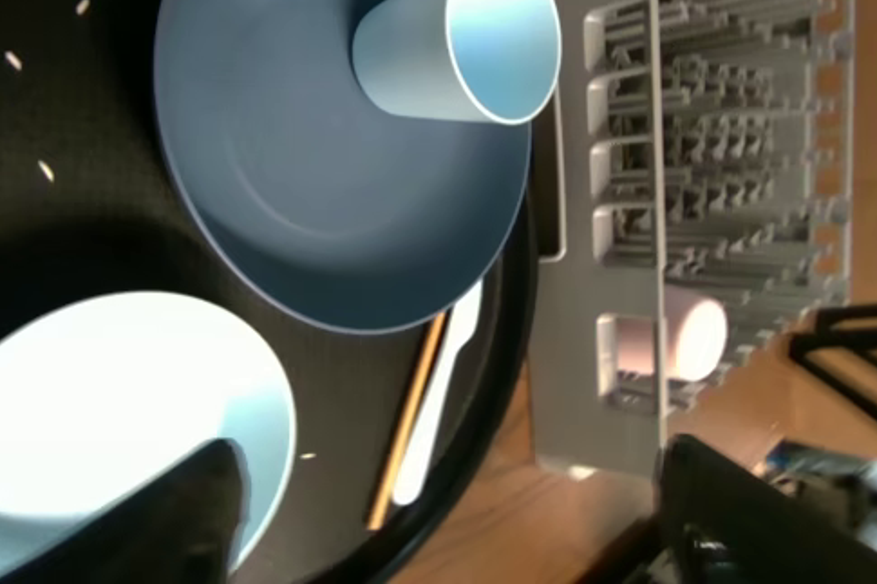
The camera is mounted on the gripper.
<question>Would taping a card over the left half of the image leave the round tray at x=28, y=216 mostly uncovered? Format: JSON</question>
<answer>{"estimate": "no"}</answer>
<question>After the wrist spins the camera 360 degrees about its viewing axis, where does the round tray at x=28, y=216 appear, left or right? Format: JSON</question>
<answer>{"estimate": "left"}</answer>
